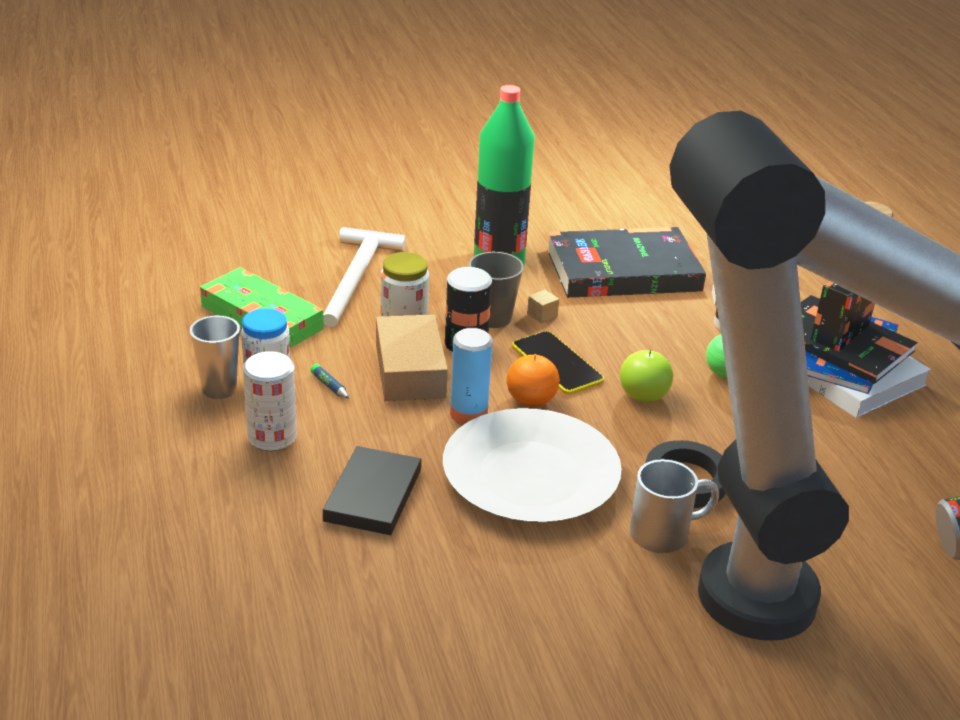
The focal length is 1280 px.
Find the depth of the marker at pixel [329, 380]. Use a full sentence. The camera sees the marker at pixel [329, 380] at a depth of 1.83 m.
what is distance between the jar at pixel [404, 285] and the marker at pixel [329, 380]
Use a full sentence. The segment joining the jar at pixel [404, 285] and the marker at pixel [329, 380] has a length of 0.20 m.
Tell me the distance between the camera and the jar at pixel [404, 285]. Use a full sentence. The jar at pixel [404, 285] has a depth from the camera of 1.93 m.
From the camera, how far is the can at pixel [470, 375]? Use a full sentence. From the lens, the can at pixel [470, 375] is about 1.73 m away.
